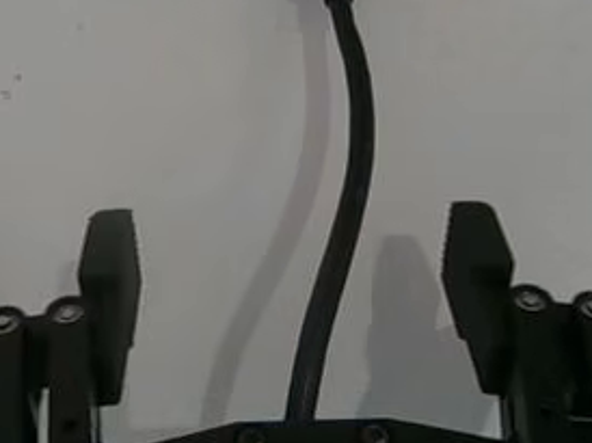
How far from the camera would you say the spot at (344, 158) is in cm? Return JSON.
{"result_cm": 22.2}
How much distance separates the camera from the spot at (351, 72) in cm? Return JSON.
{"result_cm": 21.3}
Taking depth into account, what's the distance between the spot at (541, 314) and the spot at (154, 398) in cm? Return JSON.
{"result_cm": 9.8}
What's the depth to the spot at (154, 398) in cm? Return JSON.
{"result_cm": 20.5}
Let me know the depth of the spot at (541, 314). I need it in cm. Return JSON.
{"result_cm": 15.1}
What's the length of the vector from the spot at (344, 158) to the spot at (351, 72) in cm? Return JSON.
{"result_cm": 2.3}
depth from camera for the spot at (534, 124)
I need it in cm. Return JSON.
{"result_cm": 22.2}
